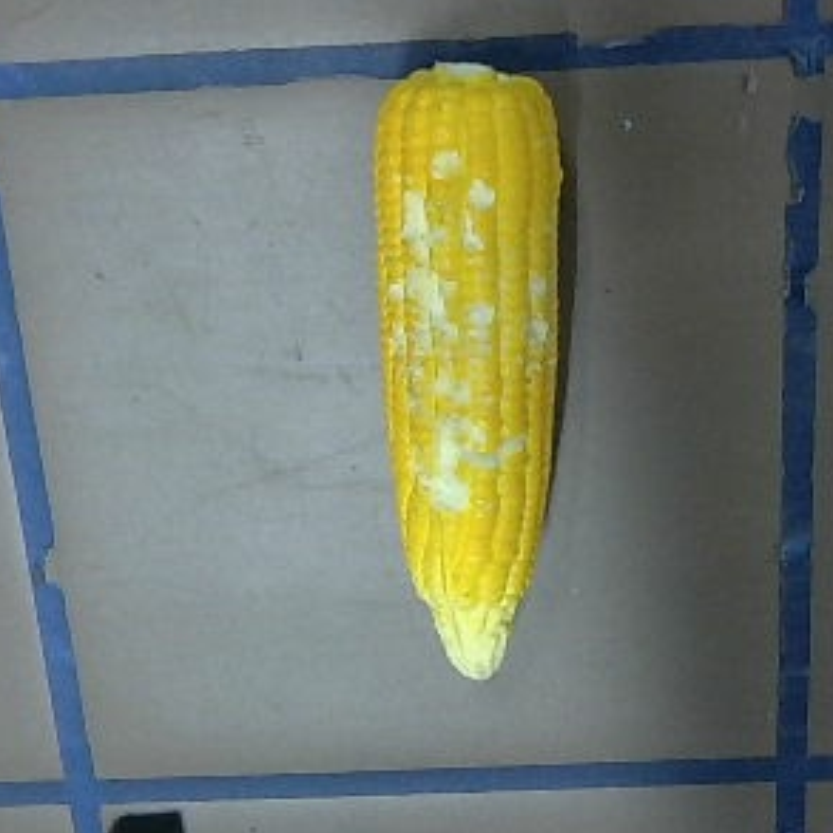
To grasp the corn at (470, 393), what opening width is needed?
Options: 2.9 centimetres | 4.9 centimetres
4.9 centimetres

